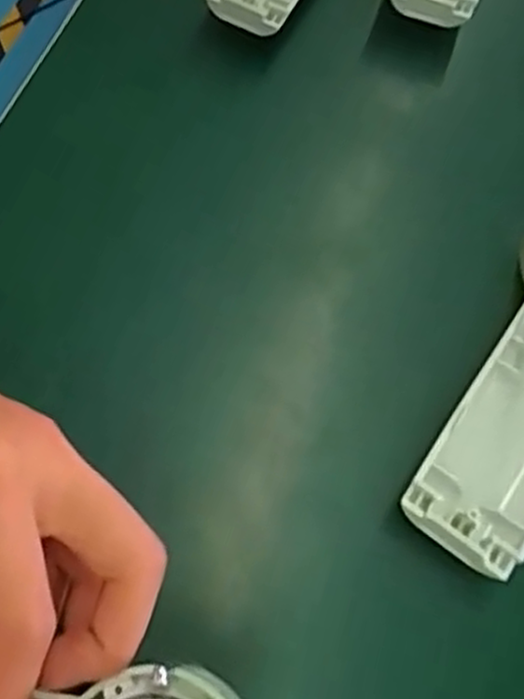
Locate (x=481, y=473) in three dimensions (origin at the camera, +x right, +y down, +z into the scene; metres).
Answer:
(0.077, 0.043, 0.276)

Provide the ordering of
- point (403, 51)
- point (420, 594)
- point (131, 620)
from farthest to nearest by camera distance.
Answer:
1. point (403, 51)
2. point (420, 594)
3. point (131, 620)

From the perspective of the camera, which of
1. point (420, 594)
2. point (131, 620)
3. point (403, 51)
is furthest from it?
point (403, 51)

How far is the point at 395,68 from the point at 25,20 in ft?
3.751

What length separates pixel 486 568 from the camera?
26.2 cm

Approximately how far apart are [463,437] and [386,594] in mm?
69

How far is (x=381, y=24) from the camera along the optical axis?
14.23 inches

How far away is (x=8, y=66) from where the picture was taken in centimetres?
131.1

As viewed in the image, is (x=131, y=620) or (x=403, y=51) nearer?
(x=131, y=620)

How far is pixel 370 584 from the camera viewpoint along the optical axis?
29.7 centimetres

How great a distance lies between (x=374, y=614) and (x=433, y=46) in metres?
0.268

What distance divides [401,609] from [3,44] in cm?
132.1

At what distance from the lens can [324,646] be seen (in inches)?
11.88

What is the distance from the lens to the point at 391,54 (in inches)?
14.61

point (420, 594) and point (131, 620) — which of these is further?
point (420, 594)

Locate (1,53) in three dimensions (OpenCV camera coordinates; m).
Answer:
(-0.489, -0.555, 1.304)

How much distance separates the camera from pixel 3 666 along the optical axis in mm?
209

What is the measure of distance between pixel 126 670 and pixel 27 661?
0.111 feet

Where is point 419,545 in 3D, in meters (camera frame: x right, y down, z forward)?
(0.058, 0.072, 0.293)

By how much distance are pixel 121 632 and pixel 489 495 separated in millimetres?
135

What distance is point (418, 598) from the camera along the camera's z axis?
0.294 meters

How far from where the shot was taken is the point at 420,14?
0.349m
